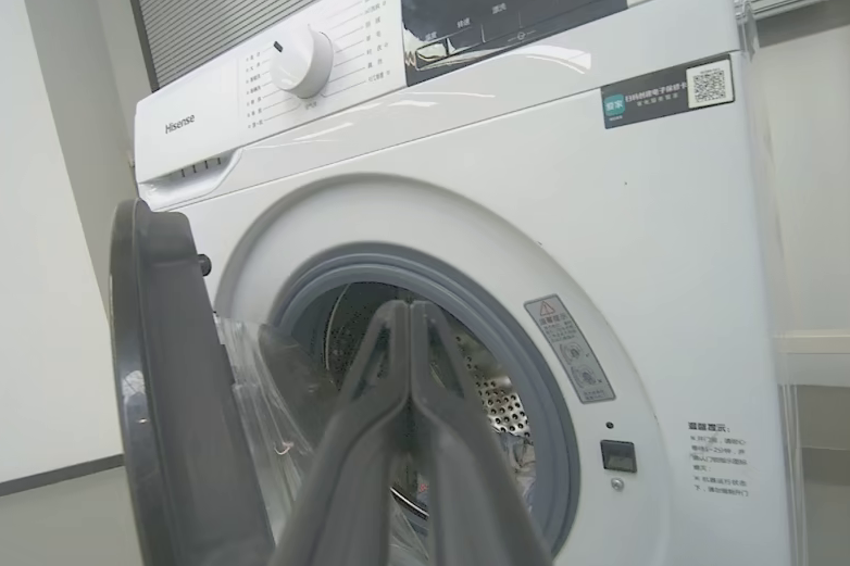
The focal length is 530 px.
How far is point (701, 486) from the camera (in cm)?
30.3
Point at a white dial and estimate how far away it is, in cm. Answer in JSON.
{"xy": [300, 66], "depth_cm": 43.8}
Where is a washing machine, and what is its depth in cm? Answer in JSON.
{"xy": [464, 146], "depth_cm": 36.2}
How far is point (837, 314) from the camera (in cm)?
89.1
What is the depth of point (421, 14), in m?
0.381
